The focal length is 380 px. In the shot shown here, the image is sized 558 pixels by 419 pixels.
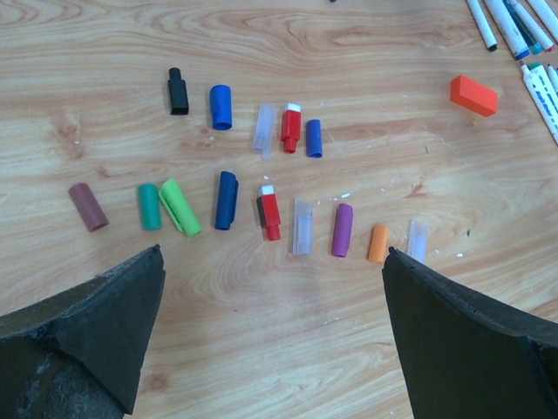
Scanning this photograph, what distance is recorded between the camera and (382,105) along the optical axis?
1.158ft

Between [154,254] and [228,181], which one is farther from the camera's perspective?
[228,181]

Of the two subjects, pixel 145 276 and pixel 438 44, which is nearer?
pixel 145 276

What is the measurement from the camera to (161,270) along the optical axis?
14.6cm

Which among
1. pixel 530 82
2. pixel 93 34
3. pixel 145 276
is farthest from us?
pixel 530 82

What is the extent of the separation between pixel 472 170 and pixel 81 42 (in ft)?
1.184

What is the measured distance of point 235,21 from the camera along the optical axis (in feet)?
1.045

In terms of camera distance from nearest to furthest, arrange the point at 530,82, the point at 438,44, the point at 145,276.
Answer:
the point at 145,276, the point at 438,44, the point at 530,82

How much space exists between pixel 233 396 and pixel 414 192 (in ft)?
0.748

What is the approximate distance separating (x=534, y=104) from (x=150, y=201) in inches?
17.26

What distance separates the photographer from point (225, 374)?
251 mm

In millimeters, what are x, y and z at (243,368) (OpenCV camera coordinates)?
(-24, 109, 256)

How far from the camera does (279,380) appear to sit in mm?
263

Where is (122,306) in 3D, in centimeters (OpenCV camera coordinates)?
(-4.5, 2.8, 10.8)

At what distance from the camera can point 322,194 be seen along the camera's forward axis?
30.9 cm

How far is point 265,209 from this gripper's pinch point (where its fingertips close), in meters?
0.129

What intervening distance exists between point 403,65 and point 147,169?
0.880 ft

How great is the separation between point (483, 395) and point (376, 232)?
23.7 cm

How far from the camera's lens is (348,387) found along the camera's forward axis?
0.279 metres

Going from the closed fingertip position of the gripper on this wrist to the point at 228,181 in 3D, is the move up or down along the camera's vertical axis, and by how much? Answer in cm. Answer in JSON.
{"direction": "up", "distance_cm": 3.9}

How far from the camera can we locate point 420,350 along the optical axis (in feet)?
0.365

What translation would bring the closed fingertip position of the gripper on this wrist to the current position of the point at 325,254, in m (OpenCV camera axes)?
(0.038, 0.017, 0.148)

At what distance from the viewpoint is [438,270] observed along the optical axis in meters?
0.332

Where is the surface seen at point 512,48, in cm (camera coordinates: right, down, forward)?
(27.0, -18.6, 43.4)

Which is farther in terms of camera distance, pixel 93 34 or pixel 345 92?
pixel 345 92

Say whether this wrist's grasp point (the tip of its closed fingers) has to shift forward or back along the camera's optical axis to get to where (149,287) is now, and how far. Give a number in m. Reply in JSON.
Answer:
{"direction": "back", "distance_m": 0.018}

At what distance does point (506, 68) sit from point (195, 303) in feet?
1.401
